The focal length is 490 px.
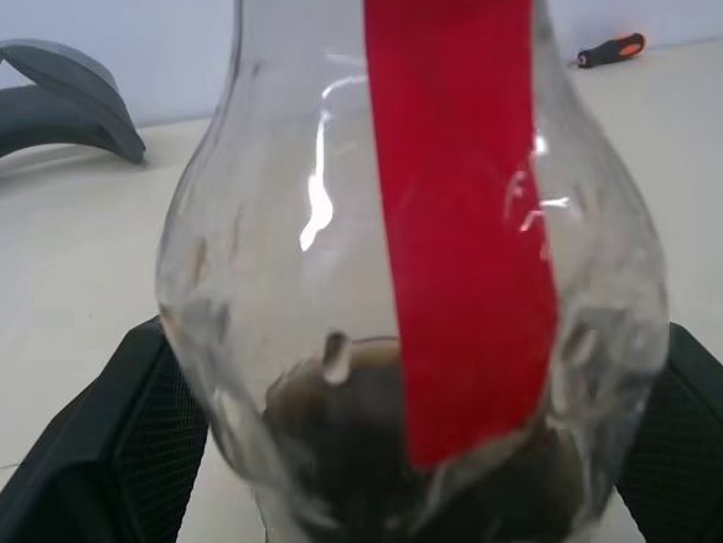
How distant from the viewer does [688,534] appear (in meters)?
0.07

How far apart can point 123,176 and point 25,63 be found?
94 mm

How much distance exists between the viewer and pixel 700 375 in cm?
7.0

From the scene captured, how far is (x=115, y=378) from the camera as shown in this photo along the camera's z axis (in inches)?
2.62

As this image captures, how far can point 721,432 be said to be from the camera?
0.205 ft

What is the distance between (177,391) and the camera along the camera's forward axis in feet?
0.24

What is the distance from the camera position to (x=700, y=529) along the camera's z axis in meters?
0.07

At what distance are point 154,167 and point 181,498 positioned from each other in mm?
347

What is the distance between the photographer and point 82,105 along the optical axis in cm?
33.8

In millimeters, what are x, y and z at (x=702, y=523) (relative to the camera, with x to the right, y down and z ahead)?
(45, 33, 65)

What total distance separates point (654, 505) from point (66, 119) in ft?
1.33

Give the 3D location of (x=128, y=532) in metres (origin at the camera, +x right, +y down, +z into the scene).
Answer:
(-0.030, 0.033, 0.061)

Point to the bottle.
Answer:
[416,319]

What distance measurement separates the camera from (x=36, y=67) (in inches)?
12.39
